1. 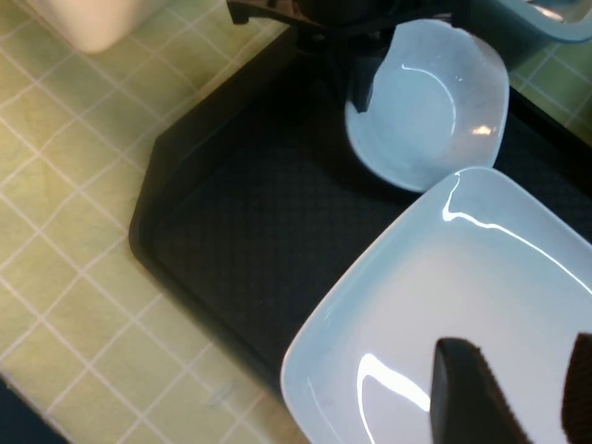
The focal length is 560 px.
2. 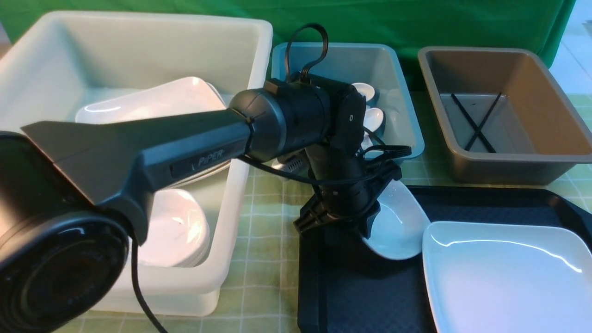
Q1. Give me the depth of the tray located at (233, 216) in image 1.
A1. The camera sees the tray located at (233, 216) in image 1 at a depth of 40.1 centimetres.

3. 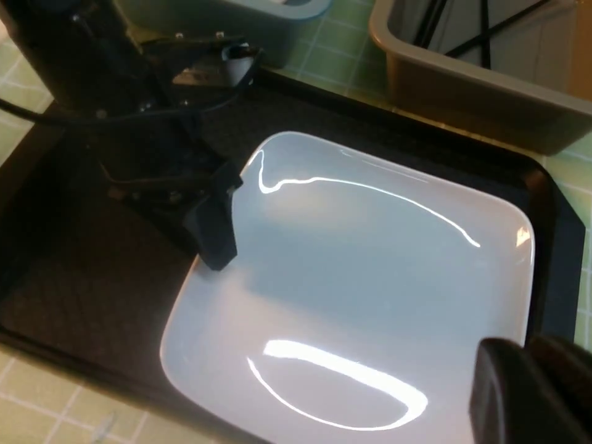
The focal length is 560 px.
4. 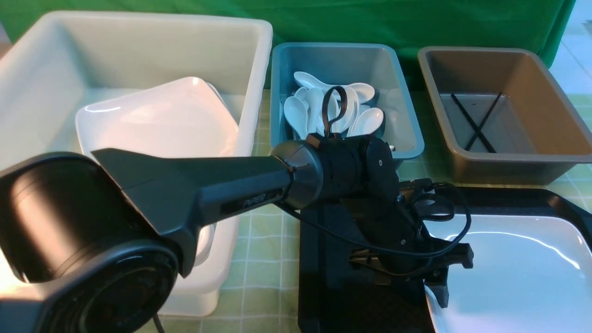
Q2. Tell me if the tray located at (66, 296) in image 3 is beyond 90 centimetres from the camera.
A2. No.

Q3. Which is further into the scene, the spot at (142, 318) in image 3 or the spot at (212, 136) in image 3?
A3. As for the spot at (142, 318) in image 3 and the spot at (212, 136) in image 3, the farther away is the spot at (212, 136) in image 3.

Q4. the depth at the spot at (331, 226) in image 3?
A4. The distance from the camera to the spot at (331, 226) in image 3 comes out to 44.8 centimetres.

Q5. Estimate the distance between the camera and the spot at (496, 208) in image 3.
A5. Seen from the camera, the spot at (496, 208) in image 3 lies at a depth of 45.0 centimetres.

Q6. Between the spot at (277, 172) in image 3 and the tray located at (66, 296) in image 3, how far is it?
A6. In the real scene, the tray located at (66, 296) in image 3 and the spot at (277, 172) in image 3 are separated by 18.5 centimetres, point to point.

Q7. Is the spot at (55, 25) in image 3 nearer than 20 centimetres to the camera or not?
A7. No.

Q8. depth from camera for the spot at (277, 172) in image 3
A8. From where the picture was taken, the spot at (277, 172) in image 3 is about 46.5 centimetres away.

